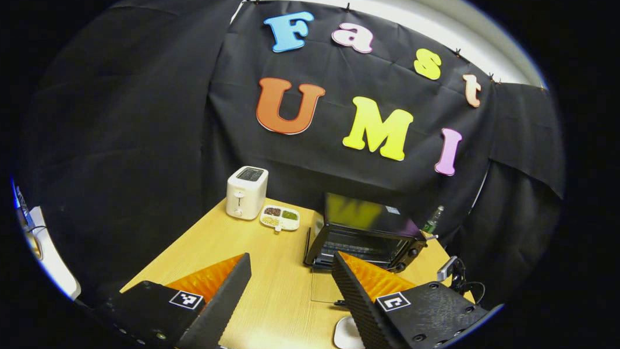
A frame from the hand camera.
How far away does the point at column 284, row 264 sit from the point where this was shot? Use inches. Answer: approx. 17.7 inches
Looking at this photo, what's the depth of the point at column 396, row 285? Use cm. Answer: approx. 8.5 centimetres
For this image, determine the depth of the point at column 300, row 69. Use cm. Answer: approx. 74.9 centimetres
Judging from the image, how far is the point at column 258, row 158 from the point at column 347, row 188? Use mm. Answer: approx. 450 millimetres
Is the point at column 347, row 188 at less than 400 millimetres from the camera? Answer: no
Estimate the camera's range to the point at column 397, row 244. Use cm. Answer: approx. 46.8 centimetres
